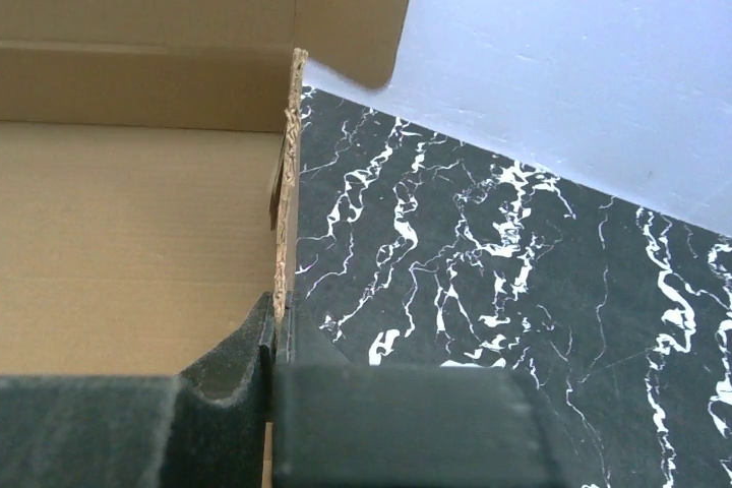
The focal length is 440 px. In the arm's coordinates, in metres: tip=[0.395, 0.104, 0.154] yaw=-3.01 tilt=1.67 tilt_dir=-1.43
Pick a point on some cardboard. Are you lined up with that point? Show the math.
Cardboard: at (79, 253)
Where the gripper would land, going straight down: (266, 457)
Gap right in the image ≈ -0.091 m
Gap up in the image ≈ 0.049 m
Image right, in the arm's axes = (cos(yaw), sin(yaw)) = (cos(-3.01), sin(-3.01)) = (-0.991, -0.131)
Image up, in the arm's axes = (-sin(yaw), cos(yaw)) = (0.131, -0.991)
Move = gap right × image right + gap up × image up = -0.091 × (-0.991, -0.131) + 0.049 × (0.131, -0.991) = (0.097, -0.037) m
New position = tip + move = (0.395, 0.104) + (0.097, -0.037) = (0.492, 0.067) m
Distance to move = √(0.097² + (-0.037)²) = 0.104 m
Lined up (within 0.02 m)? 0.104 ≥ 0.02, so no
